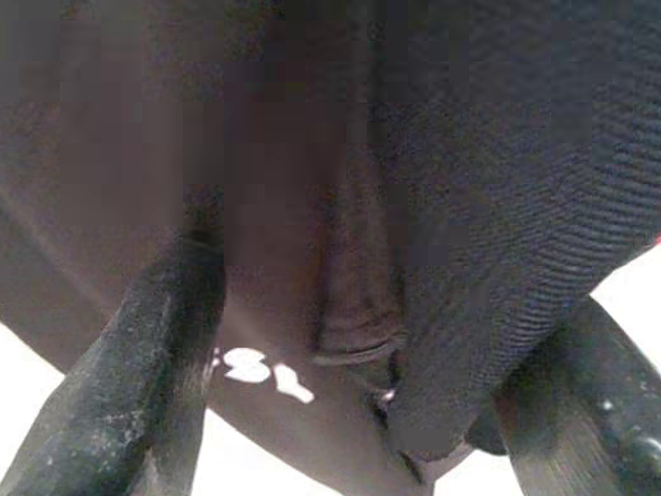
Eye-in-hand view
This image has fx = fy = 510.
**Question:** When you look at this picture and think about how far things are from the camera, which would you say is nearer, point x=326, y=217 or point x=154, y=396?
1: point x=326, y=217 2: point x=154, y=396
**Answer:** 2

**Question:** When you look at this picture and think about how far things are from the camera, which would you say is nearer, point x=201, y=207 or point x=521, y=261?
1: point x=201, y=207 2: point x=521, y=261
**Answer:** 2

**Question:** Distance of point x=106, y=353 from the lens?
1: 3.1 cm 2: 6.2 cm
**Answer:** 2

